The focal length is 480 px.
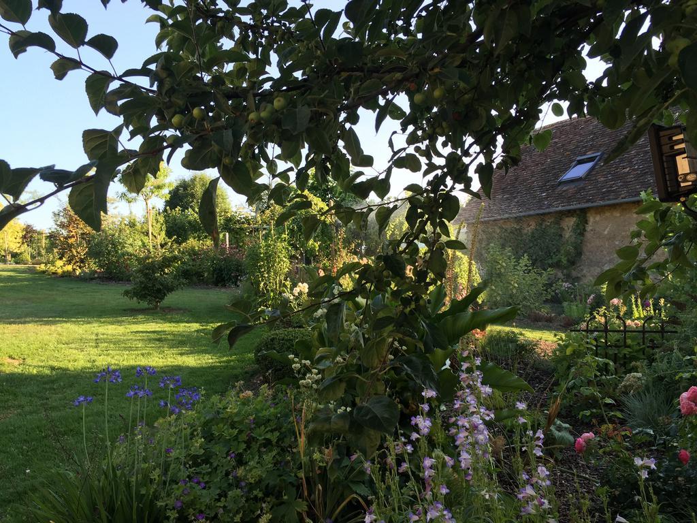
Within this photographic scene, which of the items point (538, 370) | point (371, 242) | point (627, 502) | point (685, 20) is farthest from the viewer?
point (371, 242)

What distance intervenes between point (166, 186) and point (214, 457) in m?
17.5

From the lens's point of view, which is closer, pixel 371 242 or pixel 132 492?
pixel 132 492

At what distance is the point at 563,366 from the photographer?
4.51 meters

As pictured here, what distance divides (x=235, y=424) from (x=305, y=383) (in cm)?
58

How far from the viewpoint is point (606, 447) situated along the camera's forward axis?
109 inches

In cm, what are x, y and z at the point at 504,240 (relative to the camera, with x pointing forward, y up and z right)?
(1333, 59, 433)

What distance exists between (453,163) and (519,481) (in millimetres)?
1320

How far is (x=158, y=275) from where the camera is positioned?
33.9 feet

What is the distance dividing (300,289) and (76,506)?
418 cm

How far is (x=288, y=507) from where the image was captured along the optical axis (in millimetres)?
2037

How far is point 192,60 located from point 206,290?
14.8 meters

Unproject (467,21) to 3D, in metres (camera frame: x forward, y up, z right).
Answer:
(0.88, 0.44, 0.22)

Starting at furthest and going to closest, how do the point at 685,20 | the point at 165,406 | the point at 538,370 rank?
the point at 538,370 → the point at 165,406 → the point at 685,20

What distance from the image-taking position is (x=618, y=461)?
8.55ft

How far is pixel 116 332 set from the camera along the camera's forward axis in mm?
7992

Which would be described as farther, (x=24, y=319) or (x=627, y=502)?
(x=24, y=319)

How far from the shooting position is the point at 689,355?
4.36 metres

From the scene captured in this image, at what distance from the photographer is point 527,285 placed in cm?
1059

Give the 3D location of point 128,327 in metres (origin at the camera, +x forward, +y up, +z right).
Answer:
(8.53, -1.16, -3.89)

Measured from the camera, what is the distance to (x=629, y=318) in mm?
7648

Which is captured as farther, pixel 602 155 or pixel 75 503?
pixel 602 155

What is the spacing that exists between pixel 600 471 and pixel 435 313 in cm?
133
